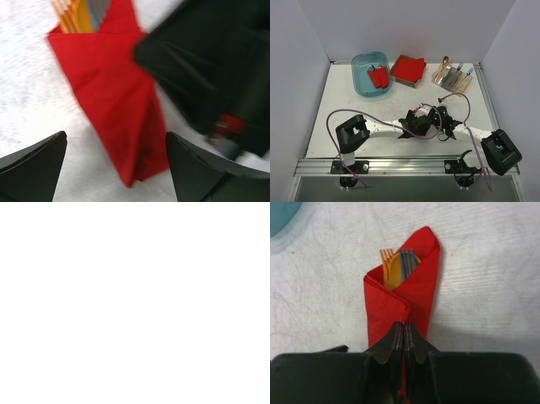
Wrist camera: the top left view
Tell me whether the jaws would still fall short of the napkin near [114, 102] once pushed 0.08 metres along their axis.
nope
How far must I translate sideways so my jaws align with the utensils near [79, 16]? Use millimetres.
left: 36 millimetres
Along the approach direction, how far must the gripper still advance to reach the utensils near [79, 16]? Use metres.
0.091 metres
